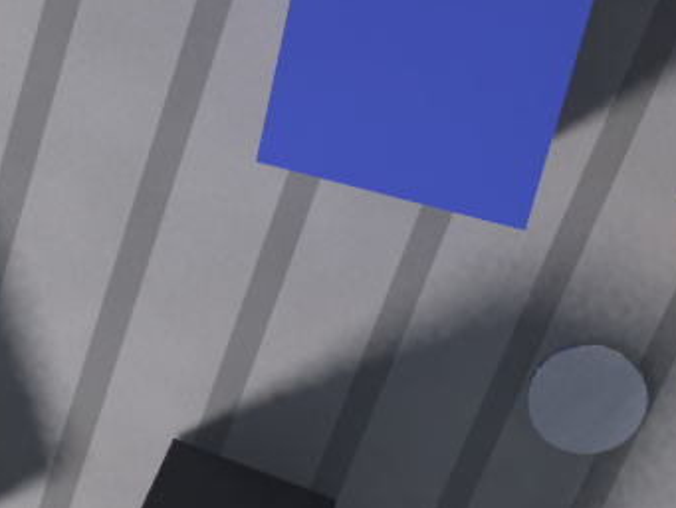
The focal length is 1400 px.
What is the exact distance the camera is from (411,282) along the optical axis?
271 millimetres

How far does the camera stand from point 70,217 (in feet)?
0.897

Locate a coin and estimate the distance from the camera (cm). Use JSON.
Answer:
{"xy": [587, 397], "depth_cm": 27.3}

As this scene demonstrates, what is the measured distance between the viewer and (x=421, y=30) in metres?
0.211

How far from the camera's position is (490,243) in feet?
0.874

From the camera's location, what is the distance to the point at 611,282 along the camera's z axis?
0.267 metres

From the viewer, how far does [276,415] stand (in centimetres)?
28.3

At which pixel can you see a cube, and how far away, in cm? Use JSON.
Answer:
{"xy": [429, 42], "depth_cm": 21.1}

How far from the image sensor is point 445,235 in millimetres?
267
